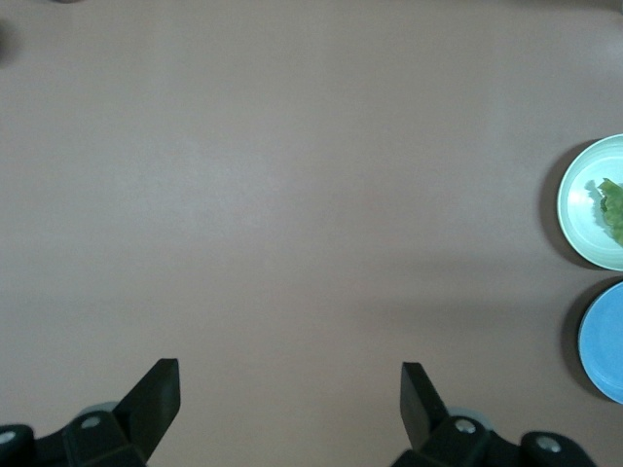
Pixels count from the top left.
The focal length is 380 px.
* **depth at pixel x=214, y=102 (centimetres):** 57
* **line length pixel x=589, y=384 to the blue plate at x=603, y=340 (centimetres):** 7
* **true distance the mint green plate at x=574, y=208 to pixel x=279, y=284 (centimetres):** 45
* **d(pixel x=39, y=35, pixel x=214, y=102) (centimetres):** 29
* **sensor-to-pixel x=345, y=85 distance (centimetres):** 56
* **camera depth of the blue plate at x=603, y=340 (centimetres):** 56
* **pixel x=279, y=284 depth (from camera) (centimetres):** 57
